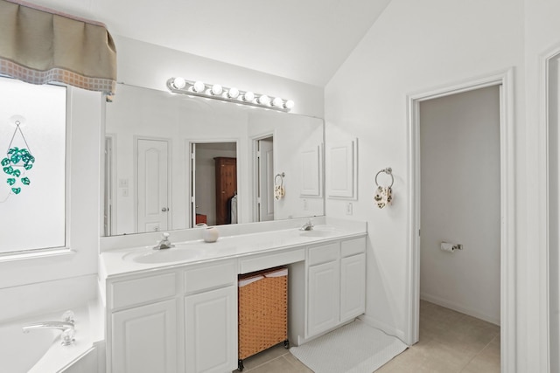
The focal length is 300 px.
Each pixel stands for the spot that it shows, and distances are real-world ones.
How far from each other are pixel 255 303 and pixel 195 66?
6.11 ft

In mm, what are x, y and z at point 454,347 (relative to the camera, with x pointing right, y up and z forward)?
(1372, -1265, 2354)

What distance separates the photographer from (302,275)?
2303 mm

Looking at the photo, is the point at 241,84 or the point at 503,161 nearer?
the point at 503,161

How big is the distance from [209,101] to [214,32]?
51cm

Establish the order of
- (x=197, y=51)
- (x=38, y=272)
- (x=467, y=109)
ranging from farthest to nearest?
(x=467, y=109)
(x=197, y=51)
(x=38, y=272)

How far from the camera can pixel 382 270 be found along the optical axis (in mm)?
2605

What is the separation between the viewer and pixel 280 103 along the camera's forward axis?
2783mm

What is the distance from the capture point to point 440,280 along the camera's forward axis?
3164 mm

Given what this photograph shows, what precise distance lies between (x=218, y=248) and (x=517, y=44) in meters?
2.33

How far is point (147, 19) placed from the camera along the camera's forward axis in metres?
2.00

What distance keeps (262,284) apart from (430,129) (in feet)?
8.05

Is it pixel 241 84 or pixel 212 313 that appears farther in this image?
pixel 241 84

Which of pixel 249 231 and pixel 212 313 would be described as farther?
pixel 249 231

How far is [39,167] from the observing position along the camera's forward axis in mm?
1883

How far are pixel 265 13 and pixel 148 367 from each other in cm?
246

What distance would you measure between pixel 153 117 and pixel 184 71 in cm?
44

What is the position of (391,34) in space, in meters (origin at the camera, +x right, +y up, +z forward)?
(0.95, 1.29, 2.54)

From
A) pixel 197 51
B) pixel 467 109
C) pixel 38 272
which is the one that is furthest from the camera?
pixel 467 109

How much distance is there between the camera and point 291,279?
2.41m

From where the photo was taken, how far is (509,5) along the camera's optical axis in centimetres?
190

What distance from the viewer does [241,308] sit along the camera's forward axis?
6.78ft

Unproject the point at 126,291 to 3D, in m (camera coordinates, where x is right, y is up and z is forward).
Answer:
(-0.79, -0.54, 1.54)
